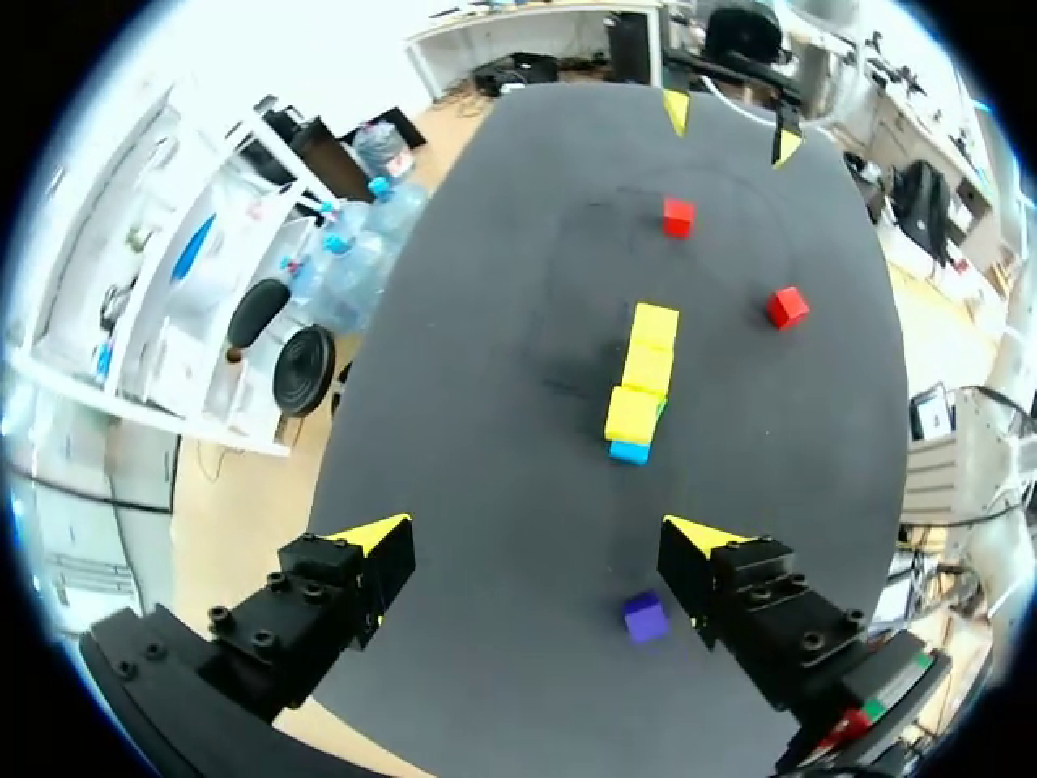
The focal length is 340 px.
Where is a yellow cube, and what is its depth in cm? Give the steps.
Location: (632, 417)
Endpoints: (626, 442), (637, 391)
Apparent size = sqrt((637 - 626)^2 + (442 - 391)^2) = 52 px
Real size ≈ 3.3 cm
Distance = focal length * real size / apparent size = 340 * 3.3 / 52 = 21.6 cm
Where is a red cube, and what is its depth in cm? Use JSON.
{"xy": [786, 308], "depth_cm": 25.5}
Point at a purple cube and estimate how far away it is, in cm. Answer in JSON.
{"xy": [642, 611], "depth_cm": 22.2}
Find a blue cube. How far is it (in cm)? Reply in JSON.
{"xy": [627, 453], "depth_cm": 26.1}
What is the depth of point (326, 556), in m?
0.064
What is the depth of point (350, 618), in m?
0.059
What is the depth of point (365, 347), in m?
0.382
